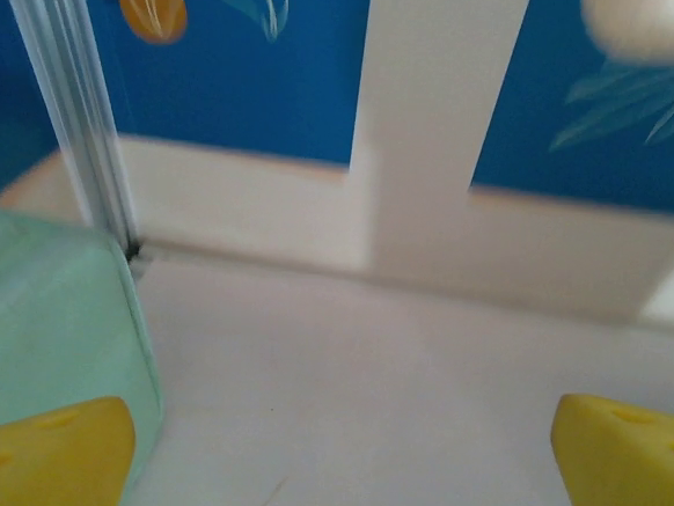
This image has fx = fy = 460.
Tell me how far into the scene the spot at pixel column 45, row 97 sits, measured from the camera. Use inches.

16.5 inches

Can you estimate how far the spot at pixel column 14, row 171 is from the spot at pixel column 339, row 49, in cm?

30.9 centimeters

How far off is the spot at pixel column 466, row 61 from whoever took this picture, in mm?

387 millimeters

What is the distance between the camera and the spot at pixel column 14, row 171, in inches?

15.8 inches

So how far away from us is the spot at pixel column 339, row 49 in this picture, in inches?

15.5 inches

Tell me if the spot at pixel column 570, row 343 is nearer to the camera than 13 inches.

No

